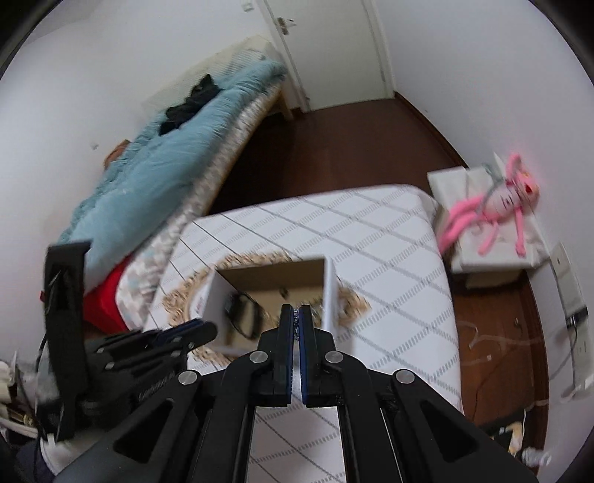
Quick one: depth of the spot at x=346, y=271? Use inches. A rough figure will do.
14 inches

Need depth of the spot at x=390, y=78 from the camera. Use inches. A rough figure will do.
60 inches

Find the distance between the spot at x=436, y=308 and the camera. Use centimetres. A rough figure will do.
26 centimetres

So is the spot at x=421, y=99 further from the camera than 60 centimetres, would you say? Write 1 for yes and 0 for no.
1

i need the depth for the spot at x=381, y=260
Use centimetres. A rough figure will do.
33 centimetres

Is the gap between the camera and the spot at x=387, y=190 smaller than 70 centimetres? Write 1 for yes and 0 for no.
1

